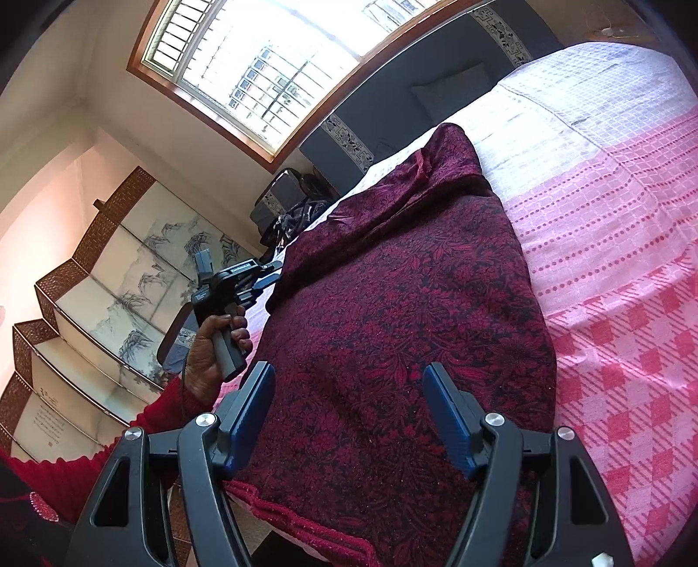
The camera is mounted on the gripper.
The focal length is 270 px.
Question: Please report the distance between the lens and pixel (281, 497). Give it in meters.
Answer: Approx. 0.164 m.

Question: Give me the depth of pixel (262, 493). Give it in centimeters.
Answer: Approx. 17.9 cm.

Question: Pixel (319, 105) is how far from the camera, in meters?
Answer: Approx. 1.306 m.

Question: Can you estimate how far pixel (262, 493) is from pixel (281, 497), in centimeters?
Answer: Approx. 3.0 cm.

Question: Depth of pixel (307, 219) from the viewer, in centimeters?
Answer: Approx. 122.2 cm.

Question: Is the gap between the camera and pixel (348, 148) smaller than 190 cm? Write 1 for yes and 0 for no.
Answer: 1

